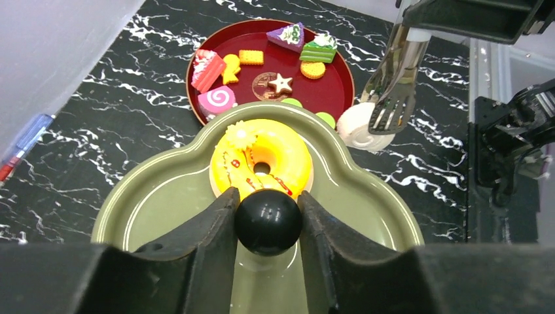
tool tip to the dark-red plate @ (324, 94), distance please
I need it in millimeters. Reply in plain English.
422 millimeters in a straight line.
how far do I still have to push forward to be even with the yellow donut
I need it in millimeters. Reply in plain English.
Around 44 millimeters forward.
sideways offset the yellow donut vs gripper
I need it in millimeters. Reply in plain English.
Probably 6 millimeters to the left.
